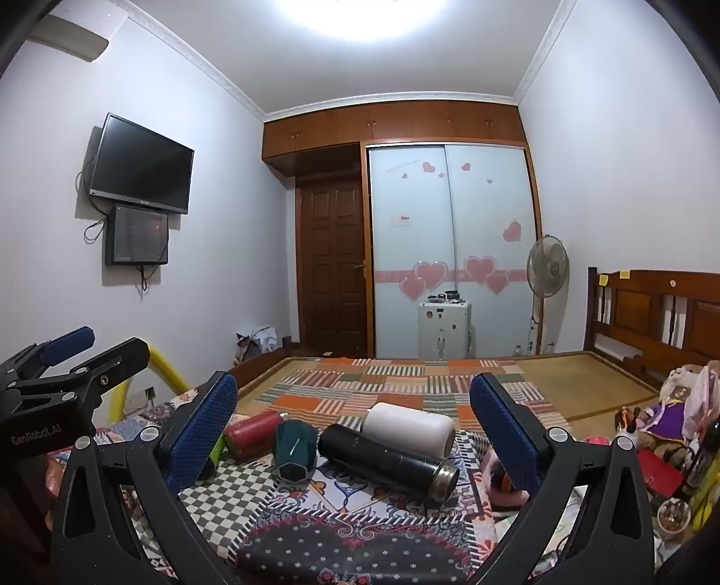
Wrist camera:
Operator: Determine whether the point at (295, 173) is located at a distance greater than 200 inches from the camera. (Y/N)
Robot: N
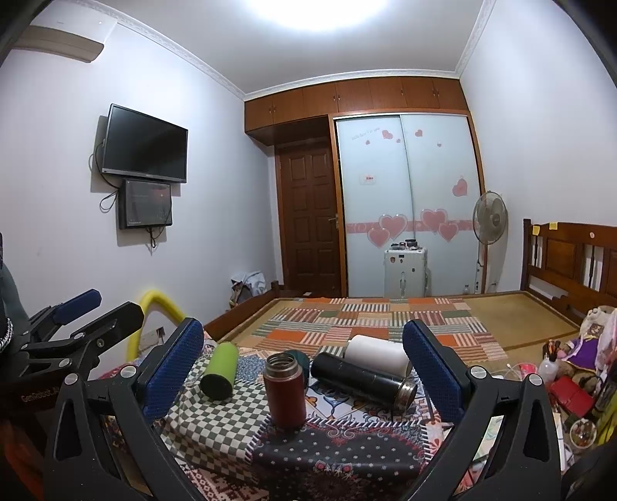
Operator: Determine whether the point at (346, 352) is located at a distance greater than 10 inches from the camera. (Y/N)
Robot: Y
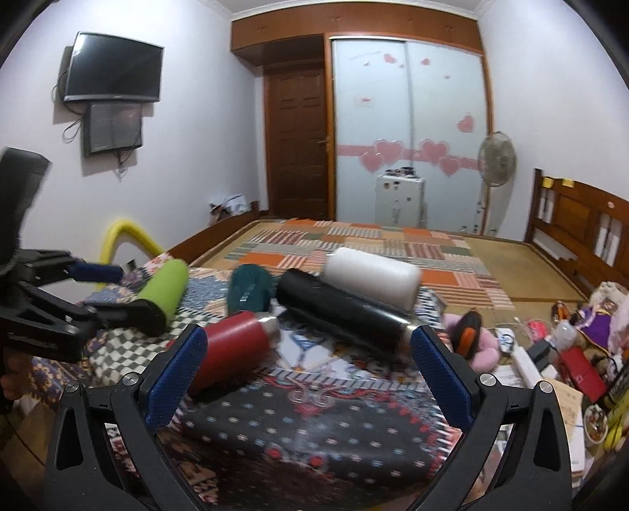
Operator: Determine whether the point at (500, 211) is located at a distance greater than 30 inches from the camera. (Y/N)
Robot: Y
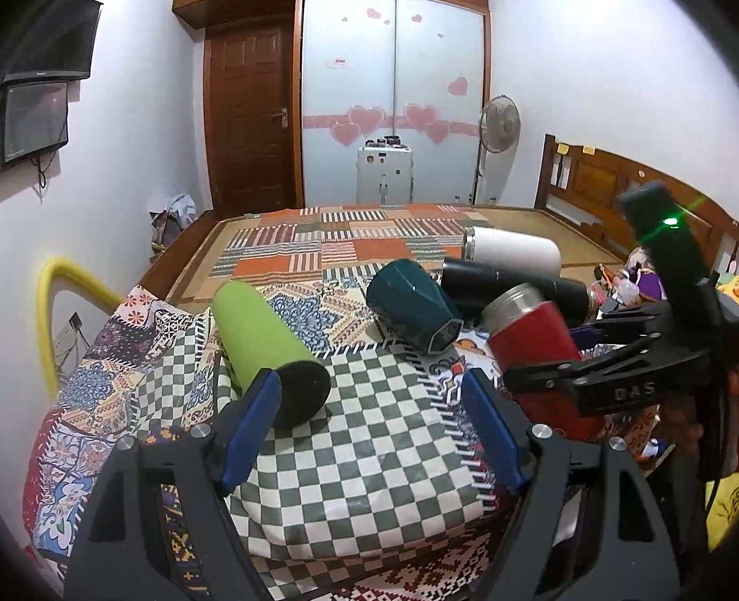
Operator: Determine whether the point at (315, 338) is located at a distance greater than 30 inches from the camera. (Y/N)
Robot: N
